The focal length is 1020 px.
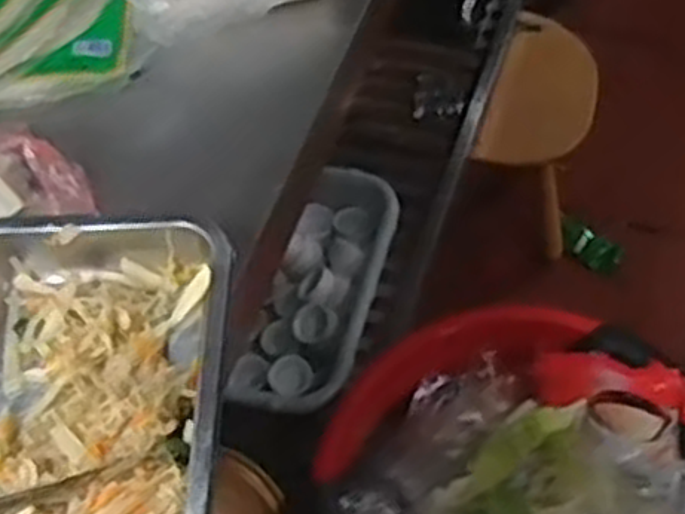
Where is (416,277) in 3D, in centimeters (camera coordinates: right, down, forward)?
(9.7, 2.6, 131.8)

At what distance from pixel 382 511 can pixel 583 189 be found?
939mm

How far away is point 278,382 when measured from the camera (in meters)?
1.222

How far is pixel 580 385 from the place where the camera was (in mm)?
1046

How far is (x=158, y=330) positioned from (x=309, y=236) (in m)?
0.604

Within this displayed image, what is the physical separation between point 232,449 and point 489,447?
0.279 metres

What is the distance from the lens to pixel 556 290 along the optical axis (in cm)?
161.3

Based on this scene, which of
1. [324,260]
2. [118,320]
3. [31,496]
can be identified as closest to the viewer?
[31,496]

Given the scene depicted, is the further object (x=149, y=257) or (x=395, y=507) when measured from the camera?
(x=395, y=507)

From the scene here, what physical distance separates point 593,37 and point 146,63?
1173 mm

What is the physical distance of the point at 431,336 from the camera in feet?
3.621

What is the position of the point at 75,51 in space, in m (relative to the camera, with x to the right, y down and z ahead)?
(-0.214, -0.165, 0.850)

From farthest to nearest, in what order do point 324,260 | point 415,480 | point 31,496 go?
point 324,260 → point 415,480 → point 31,496

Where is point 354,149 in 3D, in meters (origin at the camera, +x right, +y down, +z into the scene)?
(0.018, -0.153, 1.459)

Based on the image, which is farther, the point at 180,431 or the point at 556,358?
the point at 556,358

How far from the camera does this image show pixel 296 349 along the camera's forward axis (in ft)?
4.122

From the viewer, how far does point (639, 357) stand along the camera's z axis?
1.061 metres

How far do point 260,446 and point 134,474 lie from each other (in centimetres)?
52.3

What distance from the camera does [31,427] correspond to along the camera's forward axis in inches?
26.23

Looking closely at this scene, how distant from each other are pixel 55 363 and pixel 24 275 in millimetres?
80

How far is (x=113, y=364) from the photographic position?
2.195 ft

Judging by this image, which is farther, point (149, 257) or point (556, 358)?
point (556, 358)

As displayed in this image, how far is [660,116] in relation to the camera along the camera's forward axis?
176.5 centimetres
